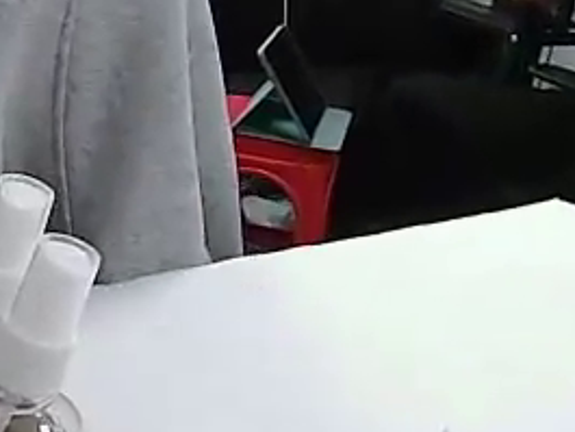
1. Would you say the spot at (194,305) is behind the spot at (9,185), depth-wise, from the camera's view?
Yes.
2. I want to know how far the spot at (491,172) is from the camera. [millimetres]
It's 2025 mm away.
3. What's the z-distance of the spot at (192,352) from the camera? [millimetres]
558 mm, roughly.
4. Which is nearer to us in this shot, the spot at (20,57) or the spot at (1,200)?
The spot at (1,200) is closer to the camera.
